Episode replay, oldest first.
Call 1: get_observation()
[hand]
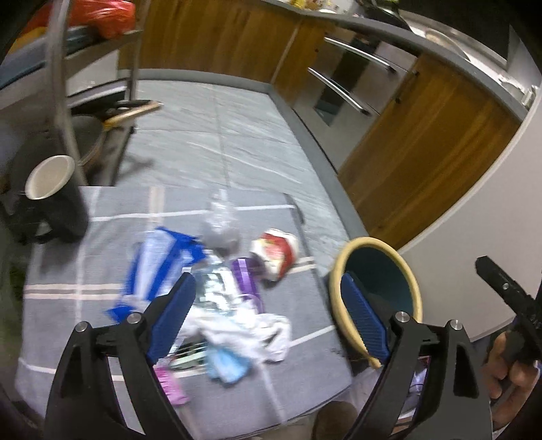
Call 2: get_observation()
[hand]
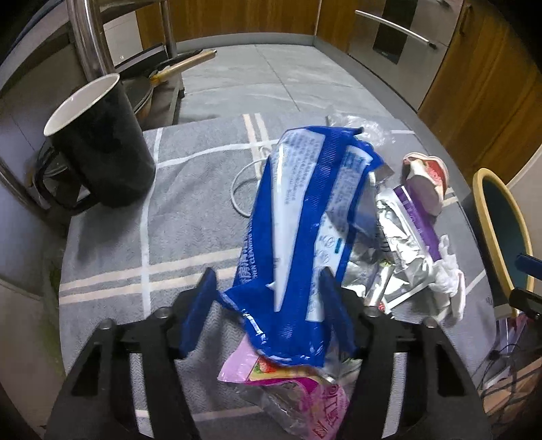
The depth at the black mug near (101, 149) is 5 inches.
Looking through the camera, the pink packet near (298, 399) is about 3 inches away.
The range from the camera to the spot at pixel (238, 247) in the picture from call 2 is 7 inches.
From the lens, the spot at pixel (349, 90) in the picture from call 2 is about 30 inches away.
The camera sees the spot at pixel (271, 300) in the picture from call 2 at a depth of 4 inches.
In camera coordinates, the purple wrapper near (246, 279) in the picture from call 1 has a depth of 11 inches.
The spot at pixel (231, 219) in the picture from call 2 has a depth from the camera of 7 inches.
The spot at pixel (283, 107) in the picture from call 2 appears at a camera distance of 25 inches.
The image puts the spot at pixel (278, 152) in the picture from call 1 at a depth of 38 inches.
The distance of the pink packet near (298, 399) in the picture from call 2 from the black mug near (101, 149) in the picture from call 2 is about 9 inches.
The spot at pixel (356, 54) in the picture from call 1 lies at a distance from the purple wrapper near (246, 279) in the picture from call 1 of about 38 inches.
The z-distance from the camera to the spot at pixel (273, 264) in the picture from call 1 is 12 inches.
